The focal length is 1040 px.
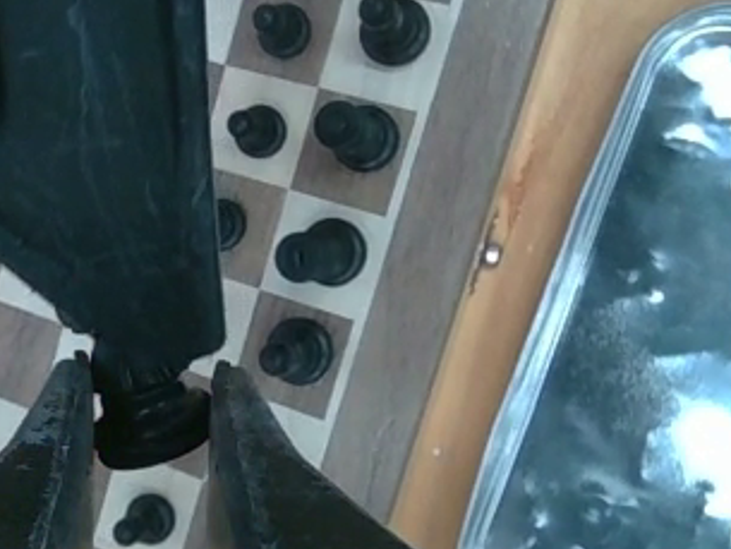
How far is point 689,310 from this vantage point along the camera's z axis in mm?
303

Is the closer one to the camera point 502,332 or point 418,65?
point 418,65

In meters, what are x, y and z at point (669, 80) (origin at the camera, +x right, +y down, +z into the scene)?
(0.081, -0.053, 0.302)

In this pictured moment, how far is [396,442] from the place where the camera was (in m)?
0.301

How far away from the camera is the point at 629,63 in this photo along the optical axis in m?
0.310

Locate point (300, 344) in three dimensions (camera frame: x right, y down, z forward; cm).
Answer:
(-1.9, 2.0, 29.8)

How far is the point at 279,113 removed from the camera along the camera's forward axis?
305 mm

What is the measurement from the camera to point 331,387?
305 mm

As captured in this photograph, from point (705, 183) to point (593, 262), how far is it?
3.6 cm

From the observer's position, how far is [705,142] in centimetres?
30.1

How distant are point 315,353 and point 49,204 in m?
0.192

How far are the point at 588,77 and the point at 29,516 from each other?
25.6cm

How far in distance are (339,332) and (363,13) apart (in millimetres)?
90

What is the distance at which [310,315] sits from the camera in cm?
30.5

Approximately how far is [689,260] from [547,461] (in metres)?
0.068

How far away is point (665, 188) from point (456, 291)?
6.3 centimetres

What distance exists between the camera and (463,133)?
0.296 metres

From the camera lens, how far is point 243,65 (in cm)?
30.9

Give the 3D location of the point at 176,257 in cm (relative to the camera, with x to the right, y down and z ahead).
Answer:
(-2.3, -0.2, 12.4)
